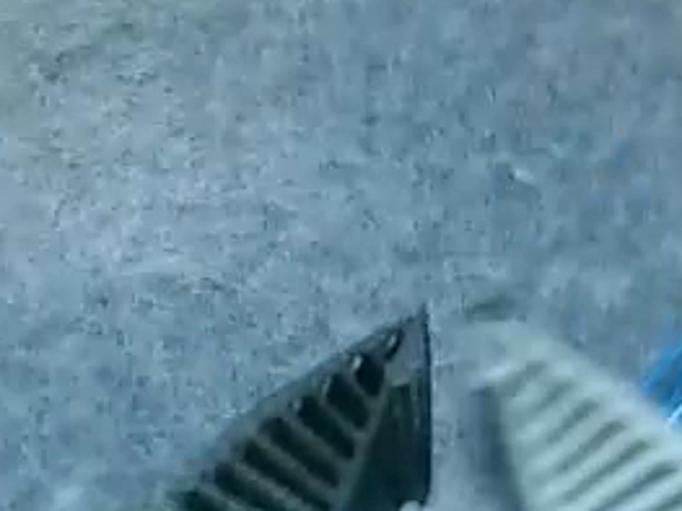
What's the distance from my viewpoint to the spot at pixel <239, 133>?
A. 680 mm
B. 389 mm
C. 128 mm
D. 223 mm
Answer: D
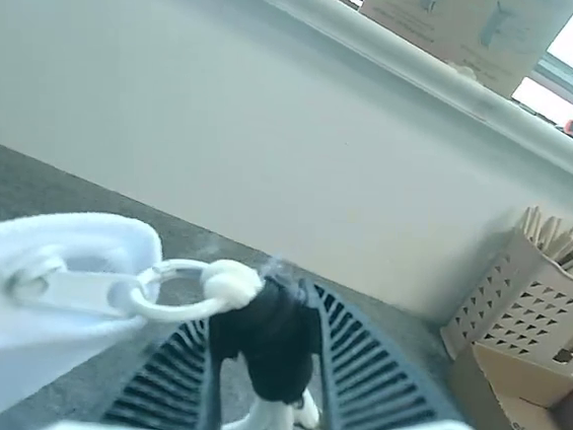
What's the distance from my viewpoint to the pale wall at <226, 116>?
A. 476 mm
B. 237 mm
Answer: A
